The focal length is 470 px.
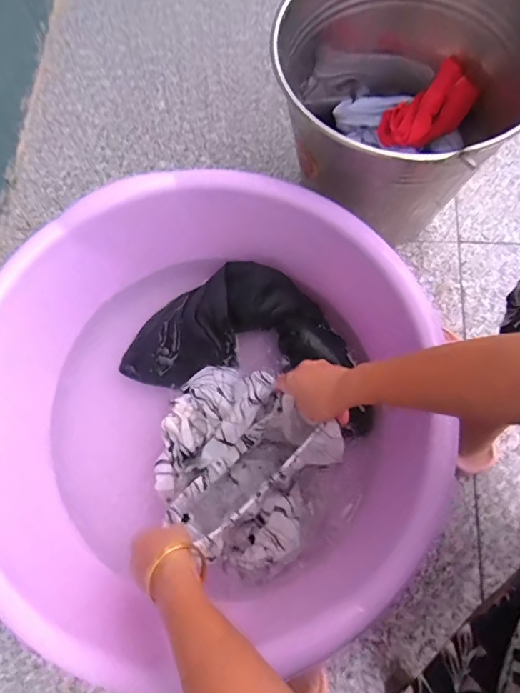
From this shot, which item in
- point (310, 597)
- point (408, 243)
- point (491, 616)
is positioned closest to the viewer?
point (491, 616)

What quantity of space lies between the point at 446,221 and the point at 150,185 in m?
0.499

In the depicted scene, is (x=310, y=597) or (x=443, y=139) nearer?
(x=310, y=597)

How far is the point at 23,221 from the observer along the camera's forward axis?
82.9 cm

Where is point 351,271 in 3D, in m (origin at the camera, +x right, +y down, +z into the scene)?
(0.118, -0.097, 0.609)

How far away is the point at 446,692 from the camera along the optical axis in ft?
1.183

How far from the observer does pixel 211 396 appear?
645mm

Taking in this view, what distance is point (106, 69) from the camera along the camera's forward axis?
90.2 cm

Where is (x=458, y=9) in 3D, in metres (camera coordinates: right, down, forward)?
(0.265, -0.449, 0.626)

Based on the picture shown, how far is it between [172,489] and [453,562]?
1.304 ft

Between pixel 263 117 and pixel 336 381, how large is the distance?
615 mm

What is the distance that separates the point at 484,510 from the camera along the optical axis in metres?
0.660

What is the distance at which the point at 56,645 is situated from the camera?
45.3cm

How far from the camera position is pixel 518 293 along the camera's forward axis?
51.4cm

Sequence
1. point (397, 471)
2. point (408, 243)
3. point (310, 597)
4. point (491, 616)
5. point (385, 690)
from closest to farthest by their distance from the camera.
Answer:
point (491, 616)
point (310, 597)
point (397, 471)
point (385, 690)
point (408, 243)

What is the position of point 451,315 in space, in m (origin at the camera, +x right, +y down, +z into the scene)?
(0.307, -0.050, 0.753)

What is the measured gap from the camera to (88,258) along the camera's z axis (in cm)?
61.0

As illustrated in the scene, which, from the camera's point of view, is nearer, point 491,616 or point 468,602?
point 491,616

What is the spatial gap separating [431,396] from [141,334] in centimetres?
43.3

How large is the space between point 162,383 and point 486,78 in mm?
630

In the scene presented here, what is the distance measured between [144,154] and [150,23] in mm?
292

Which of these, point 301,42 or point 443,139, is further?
point 443,139

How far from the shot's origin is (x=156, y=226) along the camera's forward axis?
0.619 metres
